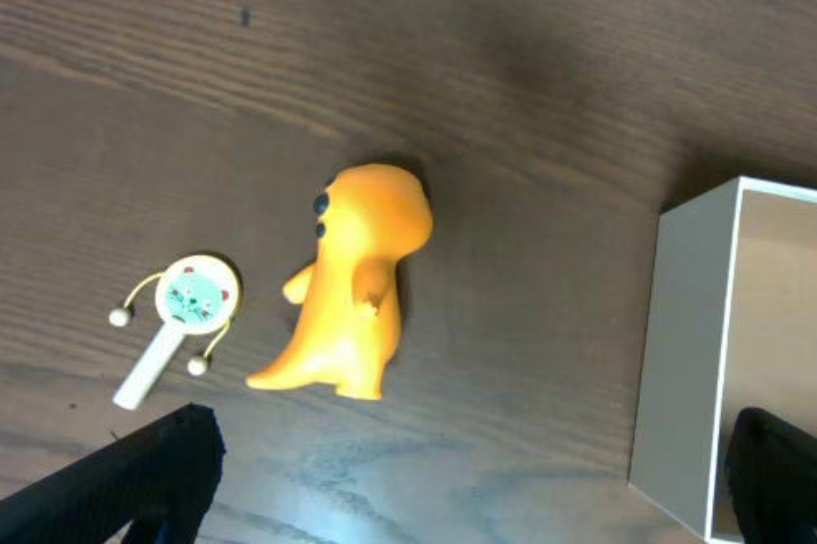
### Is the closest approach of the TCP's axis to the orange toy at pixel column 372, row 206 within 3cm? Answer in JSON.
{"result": false}

